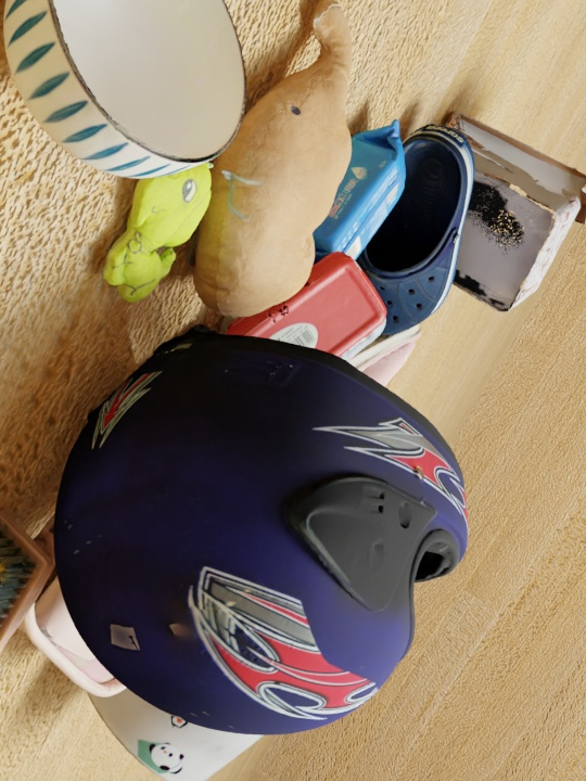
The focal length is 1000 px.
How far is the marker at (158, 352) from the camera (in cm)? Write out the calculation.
Edges: (94, 410), (213, 330)
Physical size across the view ≈ 11.2 cm
Size in the image = √((213 - 94)² + (410 - 330)²) = 143 px
Distance = focal length · physical size / size in the image = 1000 · 11.2 / 143 = 78.3 cm
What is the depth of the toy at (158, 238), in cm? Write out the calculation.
Edges: (202, 163), (132, 302)
Physical size across the view ≈ 9.9 cm
Size in the image = √((202 - 132)² + (302 - 163)²) = 156 px
Distance = focal length · physical size / size in the image = 1000 · 9.9 / 156 = 63.5 cm
